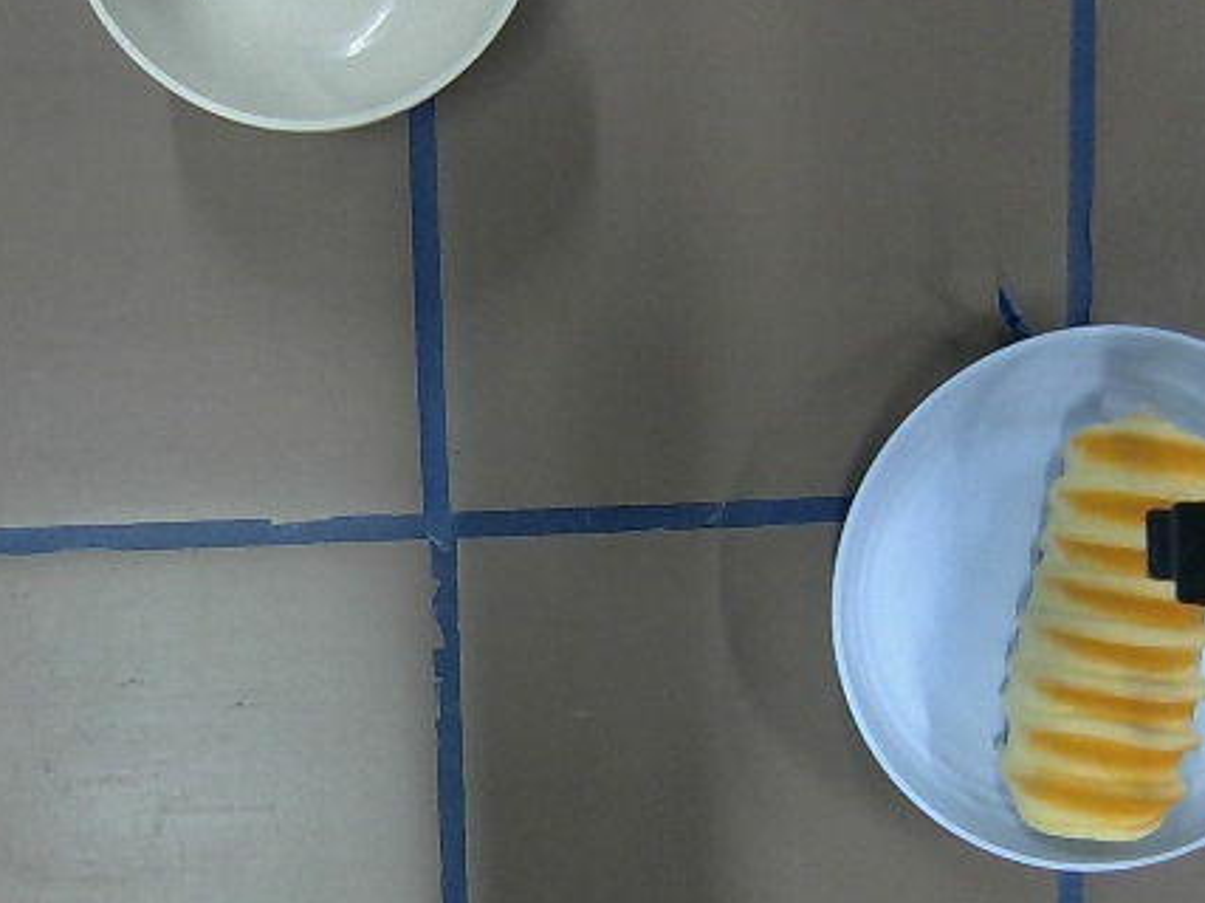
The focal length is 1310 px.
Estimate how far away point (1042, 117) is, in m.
0.483
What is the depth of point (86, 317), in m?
0.479
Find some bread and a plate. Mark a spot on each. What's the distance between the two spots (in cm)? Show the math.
Bread: pixel (1104, 667), depth ≈ 45.6 cm
Plate: pixel (941, 526), depth ≈ 49.3 cm
Difference across the image ≈ 6.6 cm
Depth difference = 49.3 - 45.6 = 3.7 cm
Distance = sqrt(difference across the image^2 + depth difference^2) = sqrt(6.6^2 + 3.7^2) = 7.6 cm
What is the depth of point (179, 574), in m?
0.488
